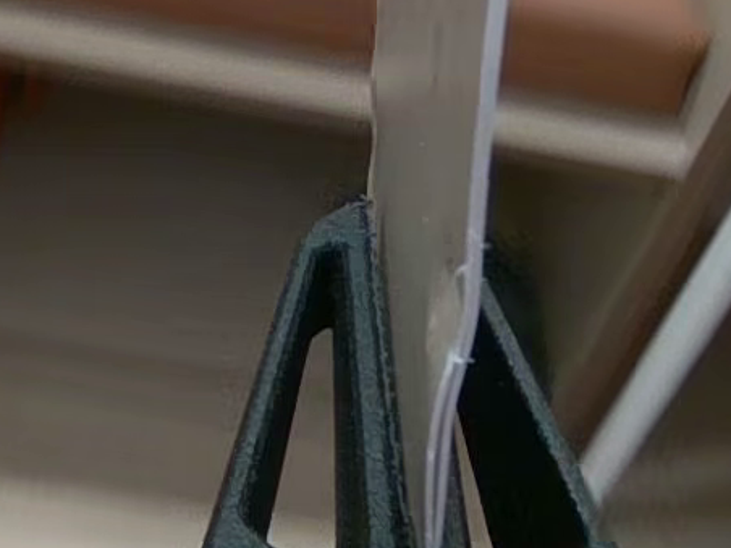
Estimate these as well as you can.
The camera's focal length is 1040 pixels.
Estimate the distance from the camera to point [18, 338]. (in mm)
=> 1099
What's the depth of point [235, 312] in this frame? (in mm)
=> 1182
Distance from camera to point [332, 167]: does it exceed 2000 mm? Answer yes or no.
=> No.
Where along the depth axis is point [120, 185], counting from the camera? (in mm)
=> 1259
Checking: how far is point [322, 485] from my camera right now? (in mm)
=> 1082
Camera distance of point [76, 547]? (in mm)
=> 984
